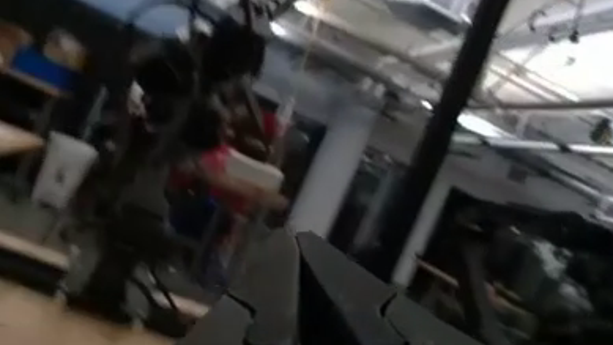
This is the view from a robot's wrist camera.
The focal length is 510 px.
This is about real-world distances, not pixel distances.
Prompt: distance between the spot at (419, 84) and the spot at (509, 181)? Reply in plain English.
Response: The distance is about 143 cm.

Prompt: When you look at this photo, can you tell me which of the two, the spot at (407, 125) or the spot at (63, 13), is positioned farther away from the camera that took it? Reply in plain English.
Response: I think the spot at (407, 125).

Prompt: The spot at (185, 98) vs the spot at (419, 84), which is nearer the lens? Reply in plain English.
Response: The spot at (185, 98) is nearer.

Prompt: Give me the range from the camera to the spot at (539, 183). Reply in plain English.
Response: About 549 cm.

